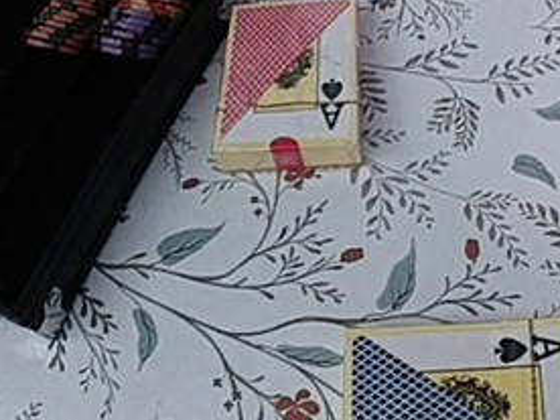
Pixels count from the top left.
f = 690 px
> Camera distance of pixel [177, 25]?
33.6 cm
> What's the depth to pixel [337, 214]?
30.0 cm
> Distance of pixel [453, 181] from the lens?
29.7 cm
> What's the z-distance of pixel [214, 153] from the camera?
32.8 cm
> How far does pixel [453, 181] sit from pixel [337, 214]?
5.3 cm
